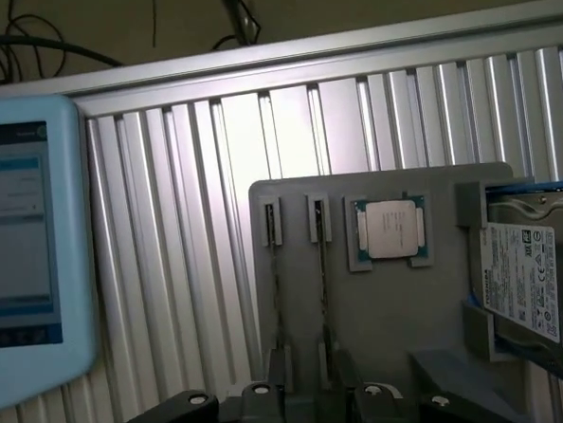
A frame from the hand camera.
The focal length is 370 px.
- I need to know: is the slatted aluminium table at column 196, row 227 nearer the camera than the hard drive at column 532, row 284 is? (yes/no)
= No
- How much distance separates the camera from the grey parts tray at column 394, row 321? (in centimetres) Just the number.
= 29.2
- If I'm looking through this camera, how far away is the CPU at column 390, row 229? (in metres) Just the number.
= 0.279
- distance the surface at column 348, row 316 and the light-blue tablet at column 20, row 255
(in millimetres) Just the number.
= 253
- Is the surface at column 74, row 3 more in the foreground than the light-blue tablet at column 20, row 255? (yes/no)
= No
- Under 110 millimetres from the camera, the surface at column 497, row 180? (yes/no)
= No
